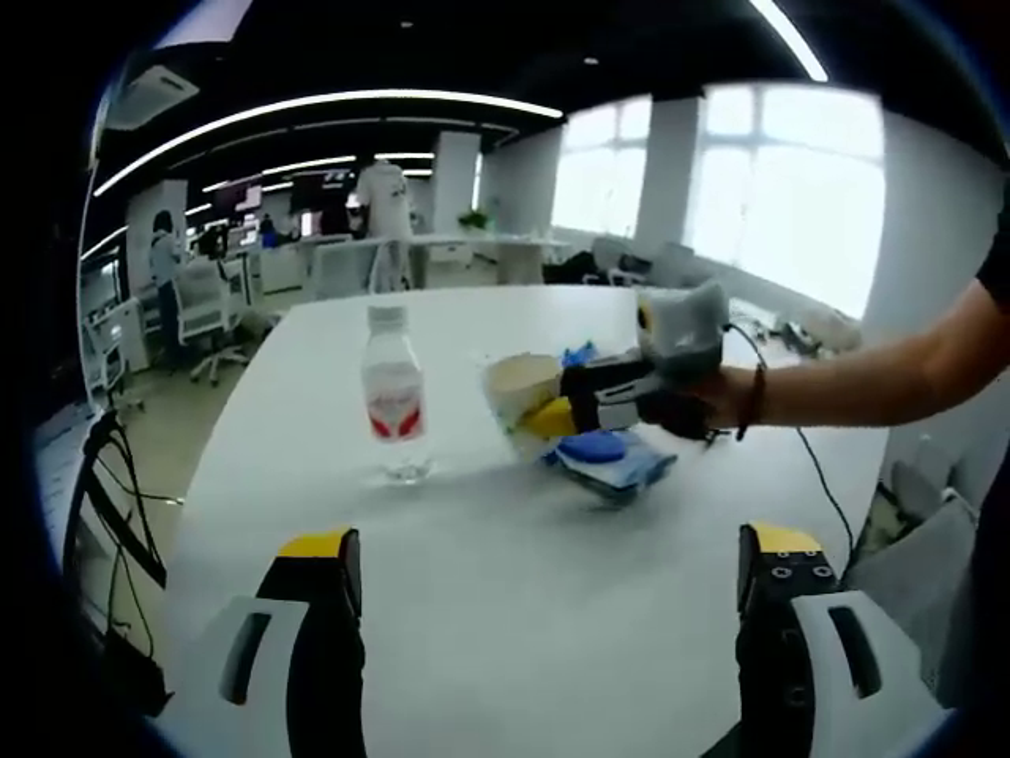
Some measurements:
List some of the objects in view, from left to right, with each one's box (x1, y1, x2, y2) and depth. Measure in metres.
- white office chair: [309, 242, 379, 300], 1.342 m
- clear plastic bottle: [361, 306, 431, 485], 0.252 m
- green potted plant: [458, 208, 489, 232], 3.348 m
- white office chair: [590, 235, 631, 272], 2.962 m
- white office chair: [647, 242, 710, 289], 2.090 m

